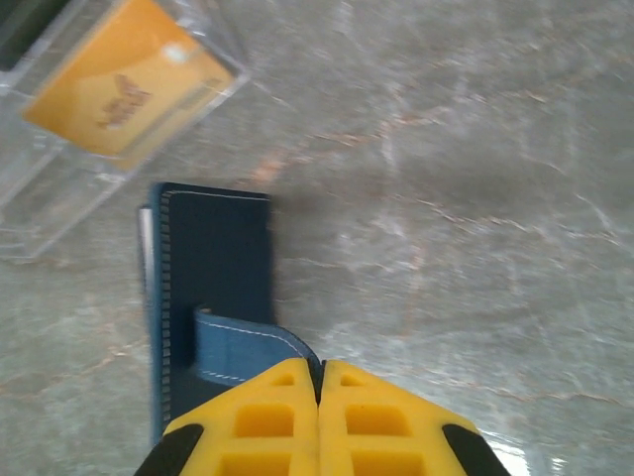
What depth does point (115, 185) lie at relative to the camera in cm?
22.8

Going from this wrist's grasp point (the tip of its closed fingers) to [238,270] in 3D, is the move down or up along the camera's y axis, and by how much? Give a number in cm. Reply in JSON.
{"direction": "up", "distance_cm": 2.0}

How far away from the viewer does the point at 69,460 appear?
0.853 feet

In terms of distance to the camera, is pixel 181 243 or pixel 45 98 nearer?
pixel 181 243

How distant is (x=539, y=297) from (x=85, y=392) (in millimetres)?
270

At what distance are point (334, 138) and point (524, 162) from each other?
80 mm

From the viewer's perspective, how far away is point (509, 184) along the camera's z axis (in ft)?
0.504

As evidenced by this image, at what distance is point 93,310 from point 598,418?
26.8cm

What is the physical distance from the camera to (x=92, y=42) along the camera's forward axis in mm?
162

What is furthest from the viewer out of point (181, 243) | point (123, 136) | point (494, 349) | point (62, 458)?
point (62, 458)

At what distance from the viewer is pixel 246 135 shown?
0.638ft

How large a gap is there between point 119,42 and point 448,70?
13.9cm

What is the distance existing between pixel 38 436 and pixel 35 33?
262mm

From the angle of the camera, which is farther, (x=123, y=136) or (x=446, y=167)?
(x=123, y=136)

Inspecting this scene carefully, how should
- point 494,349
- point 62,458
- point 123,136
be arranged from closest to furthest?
point 494,349, point 123,136, point 62,458

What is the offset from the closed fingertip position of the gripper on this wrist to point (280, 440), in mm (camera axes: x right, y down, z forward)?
(-6, -4, -35)

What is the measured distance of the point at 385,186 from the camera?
0.562ft

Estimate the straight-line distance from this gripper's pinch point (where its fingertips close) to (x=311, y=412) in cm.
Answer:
2.7

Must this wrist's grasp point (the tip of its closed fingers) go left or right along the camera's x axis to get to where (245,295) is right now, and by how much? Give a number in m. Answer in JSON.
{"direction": "left", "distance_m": 0.034}

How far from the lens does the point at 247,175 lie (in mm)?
196

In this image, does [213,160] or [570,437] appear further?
[213,160]

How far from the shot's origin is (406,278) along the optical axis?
0.560 feet

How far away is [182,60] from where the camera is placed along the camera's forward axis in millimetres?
177

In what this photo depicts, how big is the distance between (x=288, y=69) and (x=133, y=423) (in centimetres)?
22.6

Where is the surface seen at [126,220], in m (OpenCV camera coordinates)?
(-0.115, -0.008, 0.227)

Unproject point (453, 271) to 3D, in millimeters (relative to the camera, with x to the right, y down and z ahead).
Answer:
(56, 15, 164)

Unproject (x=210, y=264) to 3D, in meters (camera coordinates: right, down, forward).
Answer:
(-0.043, 0.011, 0.149)
